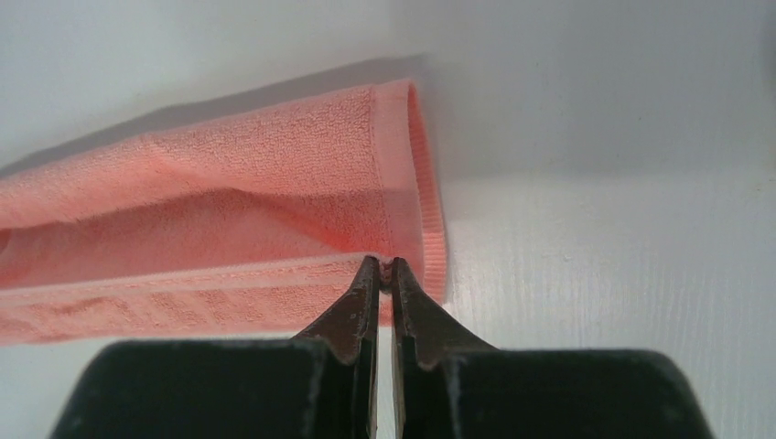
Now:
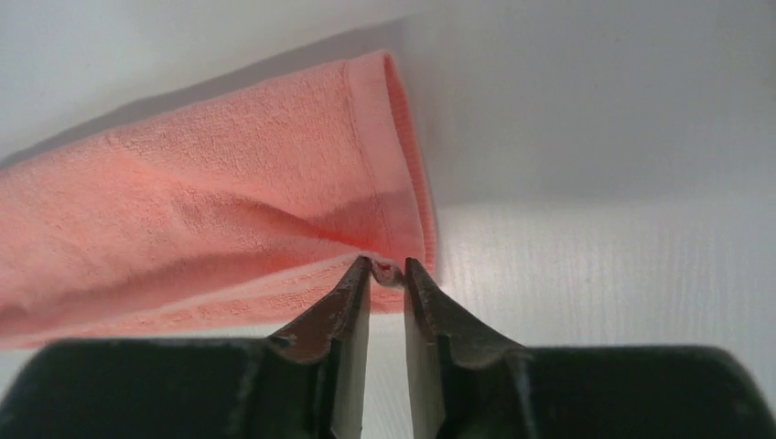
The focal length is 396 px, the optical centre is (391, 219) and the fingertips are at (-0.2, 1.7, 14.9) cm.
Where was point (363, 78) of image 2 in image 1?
[389, 106]
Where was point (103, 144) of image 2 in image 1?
[135, 141]
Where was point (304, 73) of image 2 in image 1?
[333, 94]
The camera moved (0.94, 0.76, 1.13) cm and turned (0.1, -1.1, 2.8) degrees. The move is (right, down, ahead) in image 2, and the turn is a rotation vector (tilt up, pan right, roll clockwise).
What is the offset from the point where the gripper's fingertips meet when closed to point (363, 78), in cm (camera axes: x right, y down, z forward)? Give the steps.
Same point in image 1: (389, 106)
Lens distortion: small
With the camera's turn undone = (389, 106) rotated by (-0.1, 1.1, -2.8) degrees = (391, 107)
Parallax in y = 107 - 78 = 29 px
Pixels from centre = 107 - 219 = -112 px
Depth = (focal length · move down - pixels from centre · move ahead) / parallax = (396 · 0.76 - (-112) · 1.13) / 29 = (300.96 - (-126.56)) / 29 = 427.52 / 29 = 14.7 cm
Right of the camera = (x - centre x) · depth / focal length = (363 - 391) · 14.7 / 396 = -1.0 cm
Down from the camera = (y - centre y) · depth / focal length = (78 - 219) · 14.7 / 396 = -5.2 cm
From the fingertips = (right, down, depth) - fingertips = (-1.0, -5.2, 14.7) - (-0.2, 1.7, 14.9) = (-0.8, -6.9, -0.2) cm
Between the fingers? no
